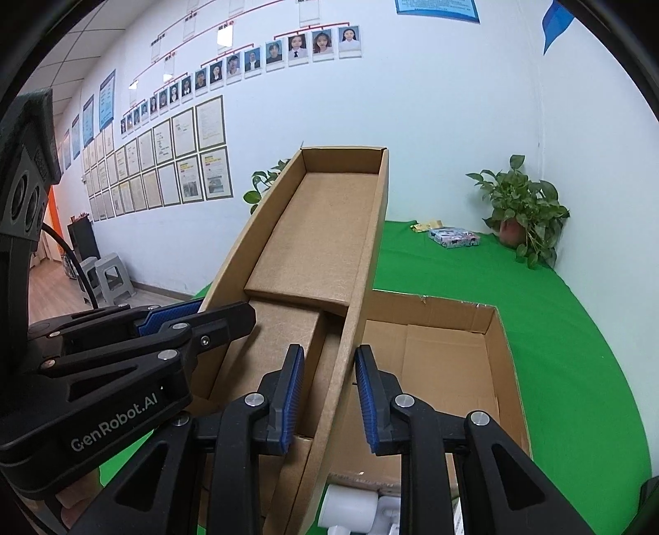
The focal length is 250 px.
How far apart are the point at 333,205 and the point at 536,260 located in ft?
3.78

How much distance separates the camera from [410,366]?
0.49 metres

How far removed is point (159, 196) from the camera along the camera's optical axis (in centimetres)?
208.6

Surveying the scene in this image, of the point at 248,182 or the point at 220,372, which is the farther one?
the point at 248,182

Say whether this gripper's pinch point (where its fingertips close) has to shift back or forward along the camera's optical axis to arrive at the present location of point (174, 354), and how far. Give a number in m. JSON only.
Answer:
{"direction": "back", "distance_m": 0.059}

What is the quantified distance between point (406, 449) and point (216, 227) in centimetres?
221.6

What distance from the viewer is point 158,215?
2171 millimetres

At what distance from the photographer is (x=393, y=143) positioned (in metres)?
1.20

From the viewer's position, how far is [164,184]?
1992 mm

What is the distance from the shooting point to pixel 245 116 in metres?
1.40

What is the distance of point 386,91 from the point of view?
3.478ft

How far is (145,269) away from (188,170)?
1.69m

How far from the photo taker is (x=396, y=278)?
830 mm

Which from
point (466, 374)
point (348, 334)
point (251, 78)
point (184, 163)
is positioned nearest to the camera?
point (348, 334)

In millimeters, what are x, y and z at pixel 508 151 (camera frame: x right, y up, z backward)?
(973, 738, -980)

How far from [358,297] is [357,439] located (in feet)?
1.02

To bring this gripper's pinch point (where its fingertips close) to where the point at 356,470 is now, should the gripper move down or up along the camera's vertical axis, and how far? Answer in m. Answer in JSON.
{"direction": "down", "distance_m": 0.224}

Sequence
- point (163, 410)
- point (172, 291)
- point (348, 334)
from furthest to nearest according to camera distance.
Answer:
point (172, 291) > point (348, 334) > point (163, 410)

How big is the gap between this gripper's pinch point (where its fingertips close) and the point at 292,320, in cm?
3.5

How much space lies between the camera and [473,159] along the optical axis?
108.6 cm

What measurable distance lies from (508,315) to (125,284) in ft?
13.67

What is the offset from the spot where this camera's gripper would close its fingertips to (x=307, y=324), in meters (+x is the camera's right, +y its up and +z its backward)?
(-0.014, 0.014, -0.016)

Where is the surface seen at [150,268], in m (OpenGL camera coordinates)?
(-2.301, 0.230, -2.639)

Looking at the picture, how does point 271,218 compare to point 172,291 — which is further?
point 172,291

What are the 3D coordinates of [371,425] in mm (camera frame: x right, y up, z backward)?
(13, -44, -71)

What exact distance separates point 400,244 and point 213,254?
1.71 m

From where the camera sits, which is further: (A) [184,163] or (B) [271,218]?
(A) [184,163]
